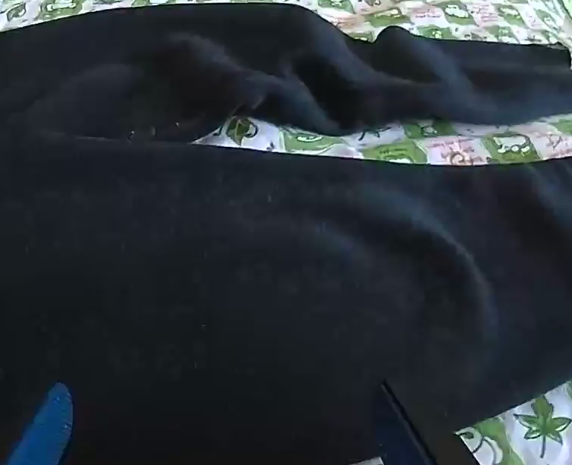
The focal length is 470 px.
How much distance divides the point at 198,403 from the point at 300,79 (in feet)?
0.631

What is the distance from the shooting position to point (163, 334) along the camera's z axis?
0.150m

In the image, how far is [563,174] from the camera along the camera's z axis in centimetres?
24.0

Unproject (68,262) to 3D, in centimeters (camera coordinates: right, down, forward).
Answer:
(-8.0, 1.0, 15.9)

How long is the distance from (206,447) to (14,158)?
0.153 meters

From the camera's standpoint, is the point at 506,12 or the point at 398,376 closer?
the point at 398,376

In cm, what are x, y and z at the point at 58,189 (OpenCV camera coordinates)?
(-9.5, -1.9, 17.9)

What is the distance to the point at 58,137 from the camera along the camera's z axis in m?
0.197

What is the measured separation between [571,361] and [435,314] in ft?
0.229

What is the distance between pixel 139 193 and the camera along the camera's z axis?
0.185 meters

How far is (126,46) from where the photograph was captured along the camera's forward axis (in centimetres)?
27.1

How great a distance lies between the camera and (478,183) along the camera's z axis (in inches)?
9.14

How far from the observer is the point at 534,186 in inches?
9.12

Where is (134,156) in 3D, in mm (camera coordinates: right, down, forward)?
(-66, -34, 197)

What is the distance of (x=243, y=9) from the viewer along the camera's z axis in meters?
0.306

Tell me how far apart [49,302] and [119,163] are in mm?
72

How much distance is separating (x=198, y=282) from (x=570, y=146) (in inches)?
10.17

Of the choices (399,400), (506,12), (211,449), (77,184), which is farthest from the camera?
(506,12)

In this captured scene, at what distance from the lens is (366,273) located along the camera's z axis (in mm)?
183

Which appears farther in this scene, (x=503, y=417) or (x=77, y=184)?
(x=77, y=184)

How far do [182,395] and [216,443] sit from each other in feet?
0.062

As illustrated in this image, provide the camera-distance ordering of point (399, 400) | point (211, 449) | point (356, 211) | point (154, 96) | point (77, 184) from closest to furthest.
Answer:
point (399, 400), point (211, 449), point (77, 184), point (356, 211), point (154, 96)
